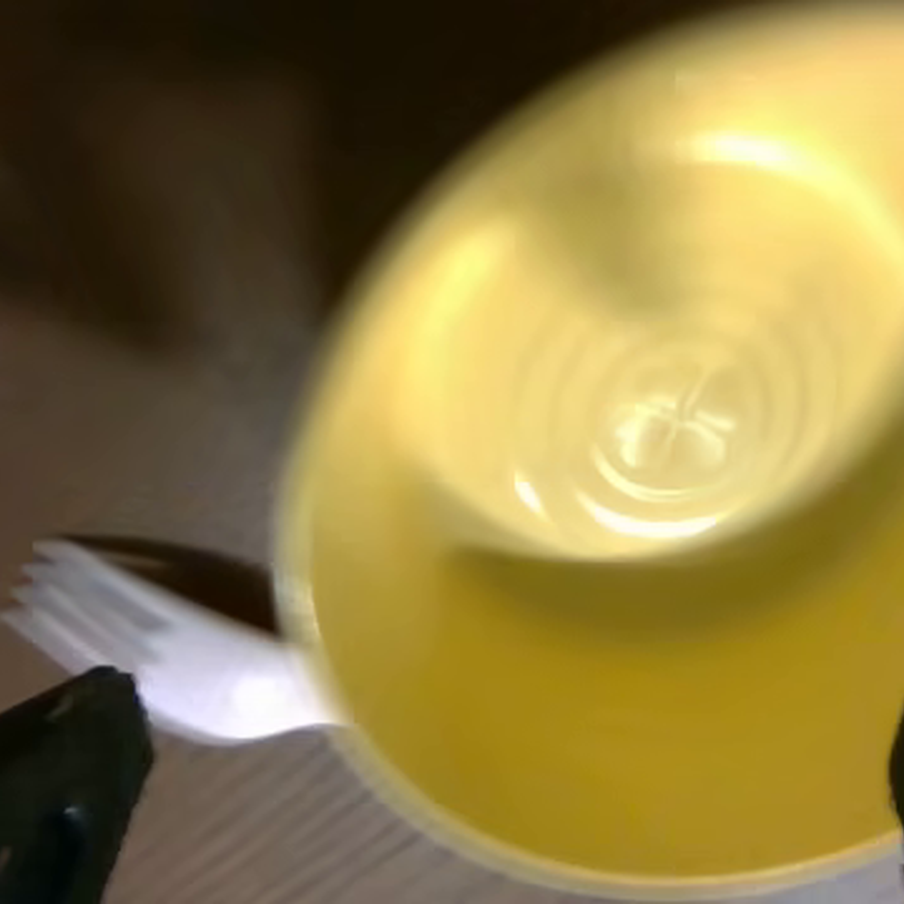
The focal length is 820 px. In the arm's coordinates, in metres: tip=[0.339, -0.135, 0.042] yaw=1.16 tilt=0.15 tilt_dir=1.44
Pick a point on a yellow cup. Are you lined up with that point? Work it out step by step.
Yellow cup: pixel (618, 714)
Spot straight below the gripper: (469, 559)
Error right in the image ≈ 0.025 m
Error up in the image ≈ -0.026 m
Image right, in the arm's axes = (cos(yaw), sin(yaw)) = (cos(1.16), sin(1.16)) = (0.399, 0.917)
Image up, in the arm's axes = (-sin(yaw), cos(yaw)) = (-0.917, 0.399)
Move = error right * image right + error up * image up = 0.025 * (0.399, 0.917) + (-0.026) * (-0.917, 0.399) = (0.034, 0.013) m
Goal = tip + move = (0.339, -0.135) + (0.034, 0.013) = (0.373, -0.122) m
Distance to move = sqrt(0.034^2 + 0.013^2) = 0.036 m
Lined up (within 0.02 m)? 0.036 >= 0.02, so no
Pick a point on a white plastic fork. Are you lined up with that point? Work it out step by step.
White plastic fork: pixel (222, 681)
Spot straight below the gripper: (469, 559)
Error right in the image ≈ -0.043 m
Error up in the image ≈ -0.024 m
Image right, in the arm's axes = (cos(yaw), sin(yaw)) = (cos(1.16), sin(1.16)) = (0.399, 0.917)
Image up, in the arm's axes = (-sin(yaw), cos(yaw)) = (-0.917, 0.399)
Move = error right * image right + error up * image up = -0.043 * (0.399, 0.917) + (-0.024) * (-0.917, 0.399) = (0.005, -0.049) m
Goal = tip + move = (0.339, -0.135) + (0.005, -0.049) = (0.344, -0.184) m
Distance to move = sqrt(0.005^2 + (-0.049)^2) = 0.049 m
Lined up (within 0.02 m)? 0.049 >= 0.02, so no
